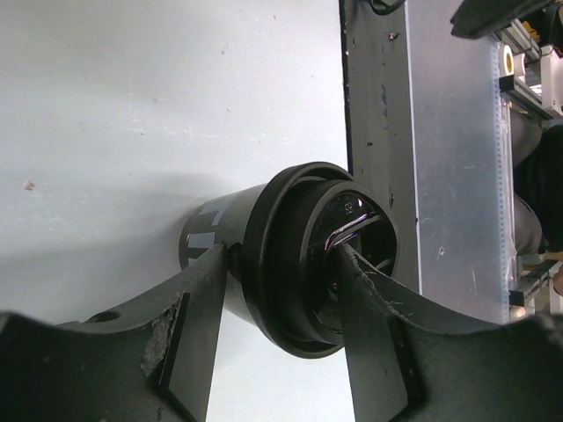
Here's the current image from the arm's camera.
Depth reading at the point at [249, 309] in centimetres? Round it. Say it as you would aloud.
Thirteen centimetres
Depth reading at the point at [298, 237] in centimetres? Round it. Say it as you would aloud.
Twelve centimetres
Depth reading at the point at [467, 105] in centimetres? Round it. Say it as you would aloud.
Fifty-four centimetres
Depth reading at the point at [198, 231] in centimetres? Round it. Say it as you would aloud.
Eighteen centimetres
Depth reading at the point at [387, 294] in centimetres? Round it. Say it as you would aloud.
Nine centimetres
